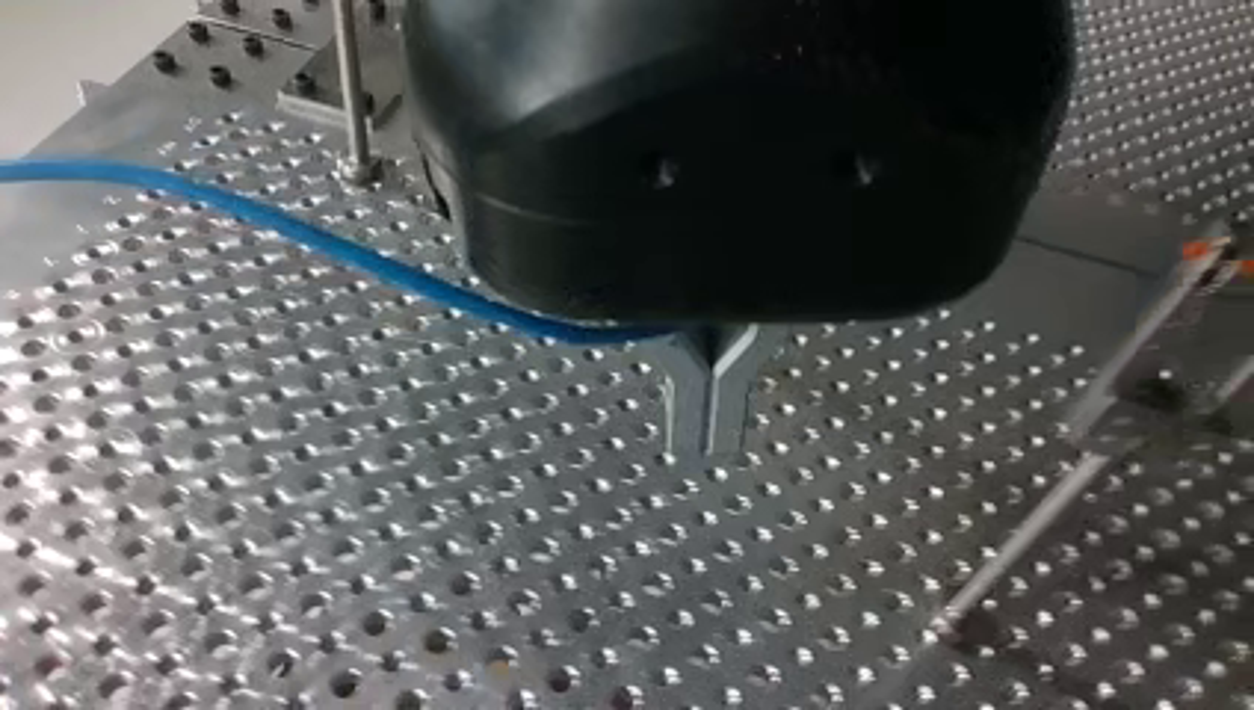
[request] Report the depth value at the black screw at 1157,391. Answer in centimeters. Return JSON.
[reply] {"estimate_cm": 21.0}
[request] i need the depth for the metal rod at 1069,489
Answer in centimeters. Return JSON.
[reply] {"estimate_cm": 24.2}
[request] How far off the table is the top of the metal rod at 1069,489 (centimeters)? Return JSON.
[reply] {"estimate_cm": 9.5}
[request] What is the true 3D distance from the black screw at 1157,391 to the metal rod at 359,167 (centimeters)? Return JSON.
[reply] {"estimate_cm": 32.7}
